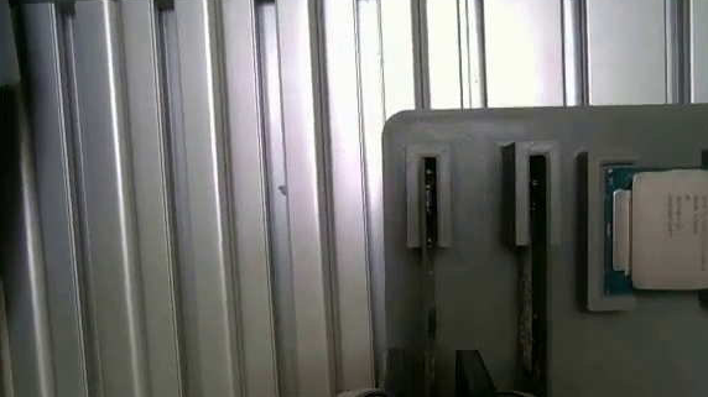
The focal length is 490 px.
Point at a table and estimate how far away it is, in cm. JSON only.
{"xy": [246, 171], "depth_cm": 19.7}
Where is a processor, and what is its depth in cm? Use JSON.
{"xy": [682, 228], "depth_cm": 17.0}
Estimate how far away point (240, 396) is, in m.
0.203
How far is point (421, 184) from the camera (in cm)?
16.0
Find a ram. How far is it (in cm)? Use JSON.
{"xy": [428, 223], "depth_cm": 16.5}
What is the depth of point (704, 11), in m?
0.186
